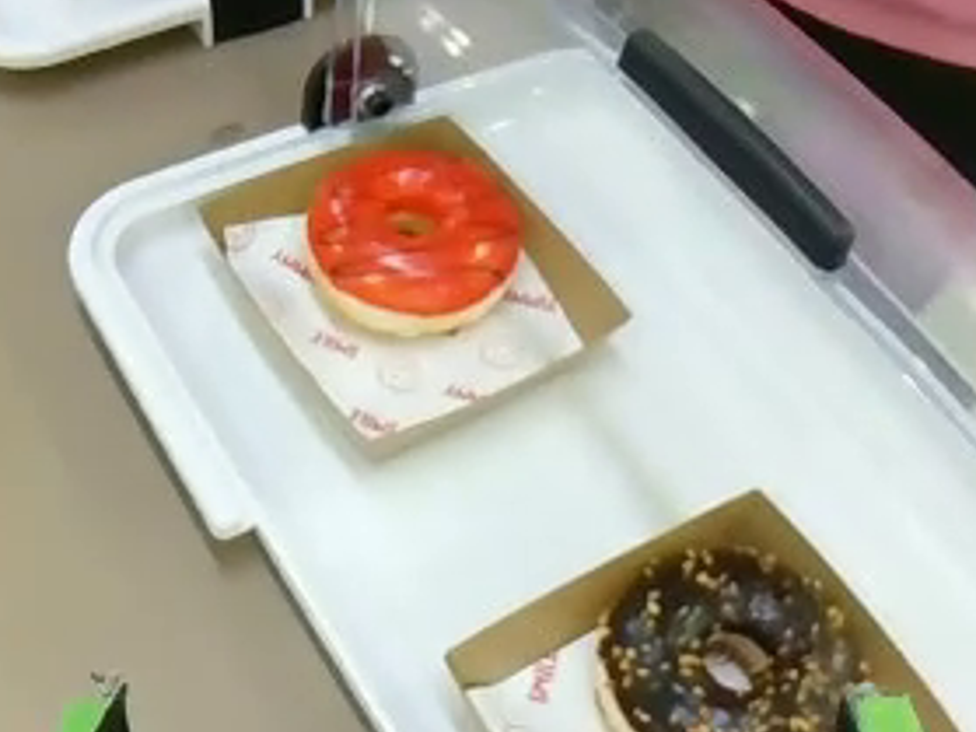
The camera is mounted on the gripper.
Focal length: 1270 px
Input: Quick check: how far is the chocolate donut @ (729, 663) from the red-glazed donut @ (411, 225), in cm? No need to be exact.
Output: 22 centimetres
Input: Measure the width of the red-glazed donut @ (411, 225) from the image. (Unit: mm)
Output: 87 millimetres
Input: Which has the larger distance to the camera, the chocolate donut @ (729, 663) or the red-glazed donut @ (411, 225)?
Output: the red-glazed donut
